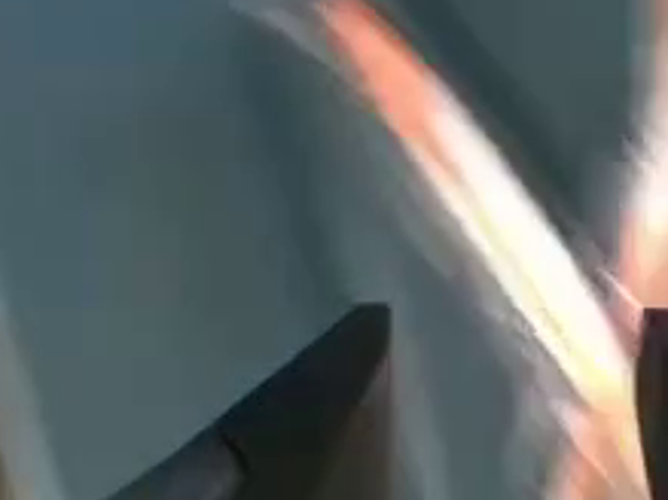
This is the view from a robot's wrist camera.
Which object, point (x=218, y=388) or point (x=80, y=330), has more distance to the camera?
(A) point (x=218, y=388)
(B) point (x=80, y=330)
A
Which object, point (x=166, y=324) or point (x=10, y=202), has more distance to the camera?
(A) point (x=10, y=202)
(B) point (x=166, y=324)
B
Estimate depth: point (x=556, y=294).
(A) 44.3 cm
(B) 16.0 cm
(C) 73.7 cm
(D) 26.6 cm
B
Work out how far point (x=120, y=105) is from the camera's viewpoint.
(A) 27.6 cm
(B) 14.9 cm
B
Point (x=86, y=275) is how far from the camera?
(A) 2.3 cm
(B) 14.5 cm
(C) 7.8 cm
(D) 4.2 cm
B
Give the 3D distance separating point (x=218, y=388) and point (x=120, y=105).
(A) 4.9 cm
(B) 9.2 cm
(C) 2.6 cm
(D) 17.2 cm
A
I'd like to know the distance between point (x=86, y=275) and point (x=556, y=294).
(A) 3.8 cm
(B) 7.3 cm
B
